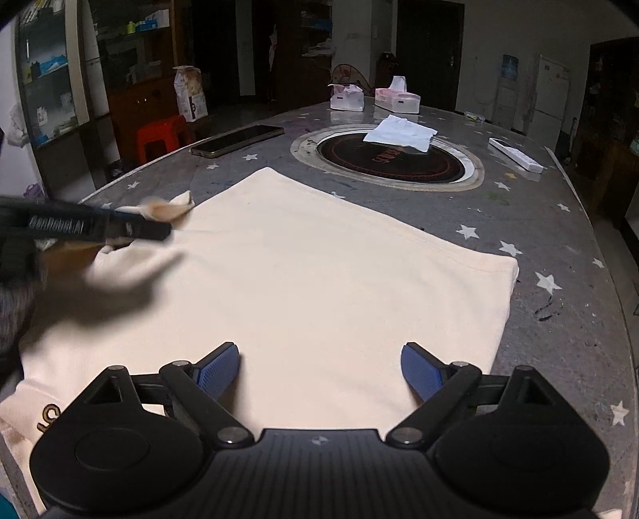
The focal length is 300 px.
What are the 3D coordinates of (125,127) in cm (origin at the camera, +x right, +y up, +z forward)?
(-135.5, 103.5, 154.7)

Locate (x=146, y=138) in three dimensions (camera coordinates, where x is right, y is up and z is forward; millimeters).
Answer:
(-1167, 930, 1592)

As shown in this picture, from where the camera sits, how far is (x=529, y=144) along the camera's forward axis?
61.8cm

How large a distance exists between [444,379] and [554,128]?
468.5 centimetres

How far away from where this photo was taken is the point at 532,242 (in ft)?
0.85

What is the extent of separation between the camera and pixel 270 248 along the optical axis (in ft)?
0.76

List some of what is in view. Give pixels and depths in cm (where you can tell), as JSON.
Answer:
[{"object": "sleeve cuff", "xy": [172, 205]}, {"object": "red stool", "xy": [159, 133], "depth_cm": 158.9}, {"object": "white cloth", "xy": [401, 133], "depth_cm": 51.0}, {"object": "phone", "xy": [237, 141], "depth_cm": 45.3}, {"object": "grey star-printed table", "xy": [538, 223], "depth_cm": 29.1}, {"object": "cream sweatshirt", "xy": [319, 272], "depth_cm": 21.2}]

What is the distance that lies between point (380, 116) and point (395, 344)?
2.163 ft

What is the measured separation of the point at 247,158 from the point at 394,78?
604mm

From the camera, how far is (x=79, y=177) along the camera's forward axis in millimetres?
1388

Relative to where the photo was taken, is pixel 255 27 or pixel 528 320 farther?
pixel 255 27

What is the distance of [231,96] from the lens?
162.63 inches

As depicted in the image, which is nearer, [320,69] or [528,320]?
[528,320]

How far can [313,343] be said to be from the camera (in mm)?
167

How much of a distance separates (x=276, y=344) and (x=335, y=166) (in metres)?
0.29

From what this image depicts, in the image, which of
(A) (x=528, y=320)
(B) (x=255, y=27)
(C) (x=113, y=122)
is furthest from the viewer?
(B) (x=255, y=27)

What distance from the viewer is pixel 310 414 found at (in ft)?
0.44

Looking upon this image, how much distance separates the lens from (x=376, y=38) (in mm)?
3147
